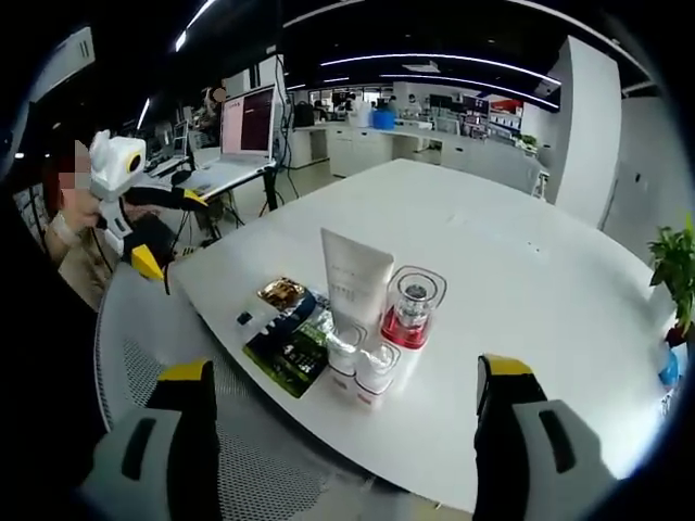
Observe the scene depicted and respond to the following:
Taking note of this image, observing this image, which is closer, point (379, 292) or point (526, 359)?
point (379, 292)

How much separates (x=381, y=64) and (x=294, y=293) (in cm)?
573.4

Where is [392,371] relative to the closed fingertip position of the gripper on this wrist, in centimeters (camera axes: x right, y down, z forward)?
(2.4, 3.0, 2.9)

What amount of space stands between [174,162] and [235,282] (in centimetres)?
129.0

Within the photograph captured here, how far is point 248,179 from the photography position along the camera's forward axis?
538 millimetres

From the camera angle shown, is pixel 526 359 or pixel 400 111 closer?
pixel 526 359

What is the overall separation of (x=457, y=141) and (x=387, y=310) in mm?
2577

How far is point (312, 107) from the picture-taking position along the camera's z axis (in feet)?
10.004

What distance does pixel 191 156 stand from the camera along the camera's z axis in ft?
3.635

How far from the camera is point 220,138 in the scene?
0.687 m

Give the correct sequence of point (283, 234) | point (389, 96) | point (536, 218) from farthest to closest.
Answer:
point (389, 96) → point (536, 218) → point (283, 234)

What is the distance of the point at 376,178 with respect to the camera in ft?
2.744

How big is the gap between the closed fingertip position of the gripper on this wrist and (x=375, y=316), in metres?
0.045

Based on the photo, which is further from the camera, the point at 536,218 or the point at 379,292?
the point at 536,218

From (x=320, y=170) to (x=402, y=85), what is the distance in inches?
120.34

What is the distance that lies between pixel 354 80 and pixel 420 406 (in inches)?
233.80

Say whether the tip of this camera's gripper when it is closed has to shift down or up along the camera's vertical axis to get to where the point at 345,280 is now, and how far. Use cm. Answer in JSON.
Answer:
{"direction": "up", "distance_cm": 4.0}

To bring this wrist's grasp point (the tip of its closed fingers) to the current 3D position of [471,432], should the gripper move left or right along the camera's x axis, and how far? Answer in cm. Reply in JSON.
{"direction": "right", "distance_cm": 13.1}

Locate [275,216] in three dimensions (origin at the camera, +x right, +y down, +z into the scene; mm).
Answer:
(-196, -119, 603)

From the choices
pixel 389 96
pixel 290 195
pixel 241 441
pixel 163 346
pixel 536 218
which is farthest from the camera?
pixel 389 96

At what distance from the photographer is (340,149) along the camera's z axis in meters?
2.881

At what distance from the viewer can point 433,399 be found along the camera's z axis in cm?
21.8

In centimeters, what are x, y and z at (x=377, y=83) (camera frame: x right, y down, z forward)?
(71.5, -410.5, 411.8)

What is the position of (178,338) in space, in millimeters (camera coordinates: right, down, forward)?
(-280, 131, 290)

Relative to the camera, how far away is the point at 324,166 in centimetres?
363.9

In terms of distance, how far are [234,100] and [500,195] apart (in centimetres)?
105.3

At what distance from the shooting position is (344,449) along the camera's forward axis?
0.178 meters
